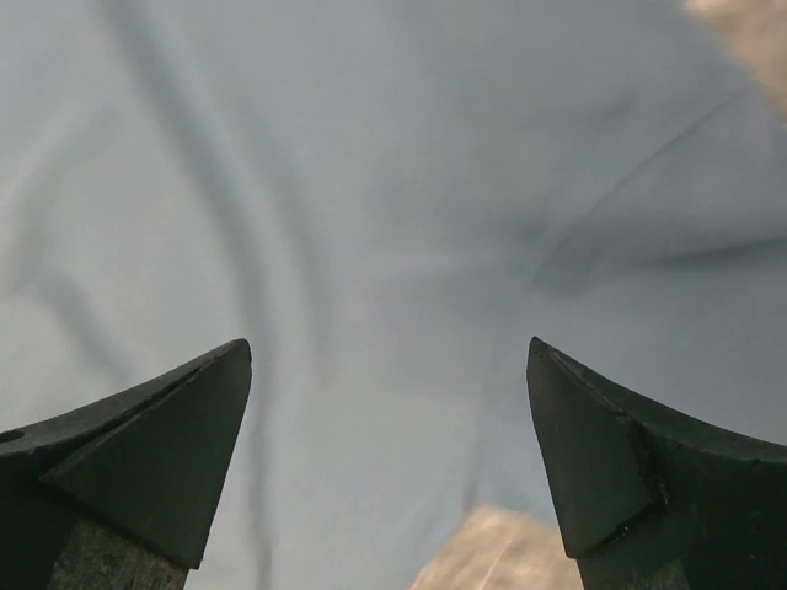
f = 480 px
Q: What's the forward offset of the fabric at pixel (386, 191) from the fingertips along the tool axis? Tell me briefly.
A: Approximately 9 cm.
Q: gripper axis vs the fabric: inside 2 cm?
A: Yep.
